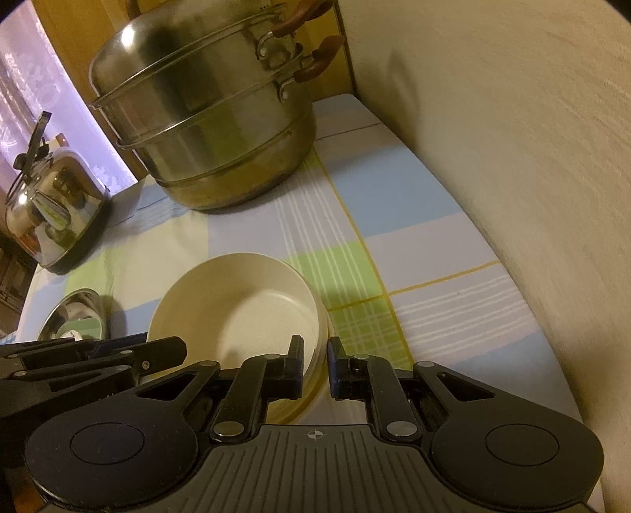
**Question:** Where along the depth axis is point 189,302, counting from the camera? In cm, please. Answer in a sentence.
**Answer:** The camera is separated from point 189,302 by 18 cm.

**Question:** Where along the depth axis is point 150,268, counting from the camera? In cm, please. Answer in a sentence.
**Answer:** The camera is separated from point 150,268 by 36 cm.

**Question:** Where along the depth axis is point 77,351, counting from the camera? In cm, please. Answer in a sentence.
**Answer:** The camera is separated from point 77,351 by 12 cm.

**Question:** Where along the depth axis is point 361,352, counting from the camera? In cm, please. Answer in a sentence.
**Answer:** The camera is separated from point 361,352 by 23 cm.

